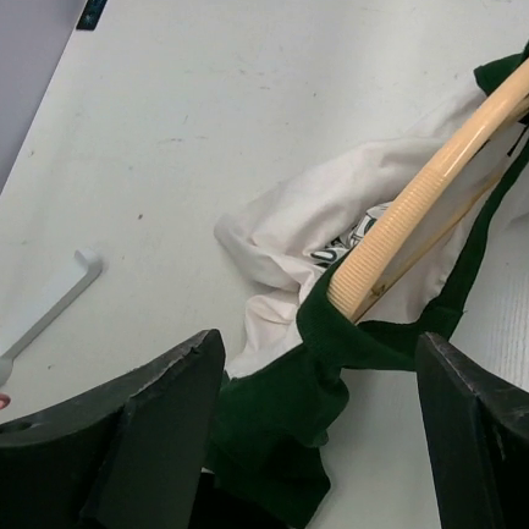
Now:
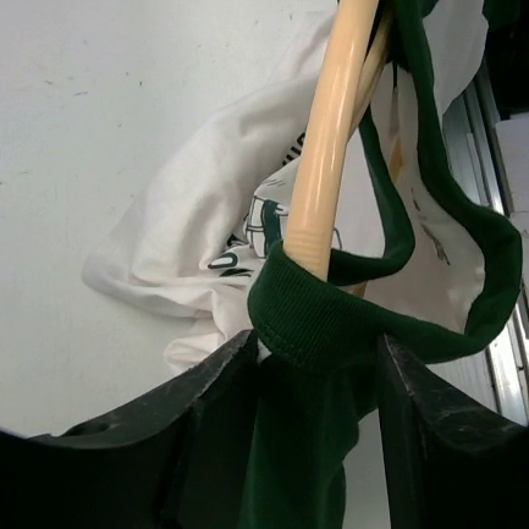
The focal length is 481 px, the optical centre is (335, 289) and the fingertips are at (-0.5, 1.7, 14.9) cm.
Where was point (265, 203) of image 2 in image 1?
[371, 220]
